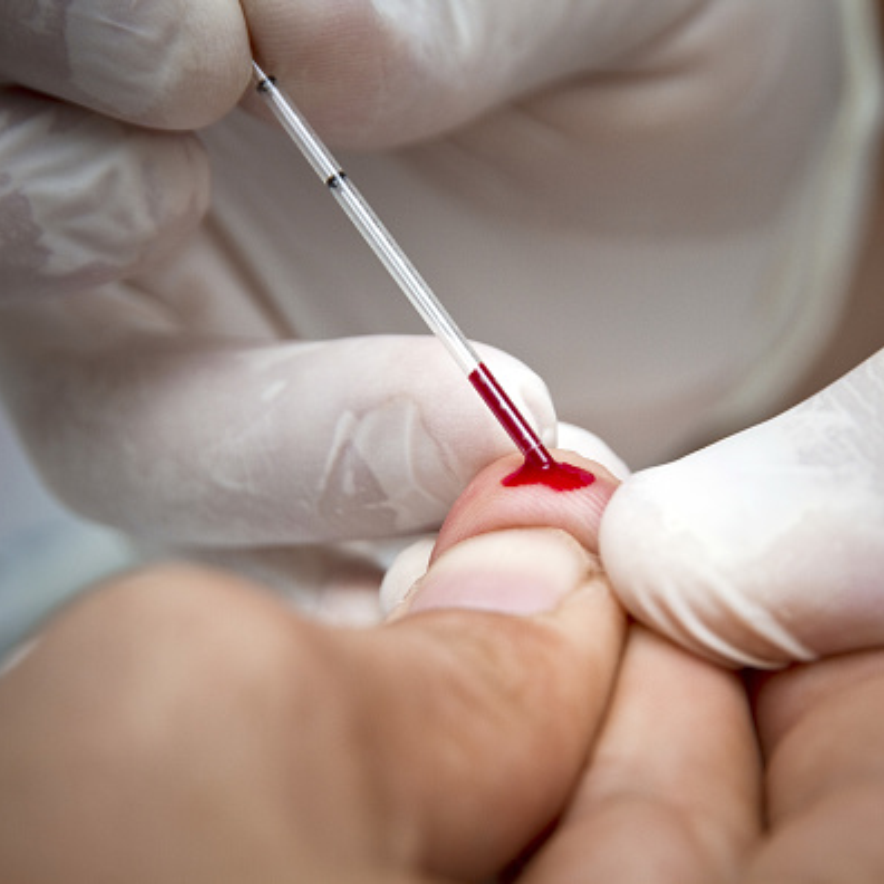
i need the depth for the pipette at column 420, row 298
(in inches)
Around 5.4 in
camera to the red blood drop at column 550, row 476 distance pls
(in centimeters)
Around 12.4 cm
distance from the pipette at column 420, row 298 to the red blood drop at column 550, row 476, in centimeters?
Around 2.3 cm
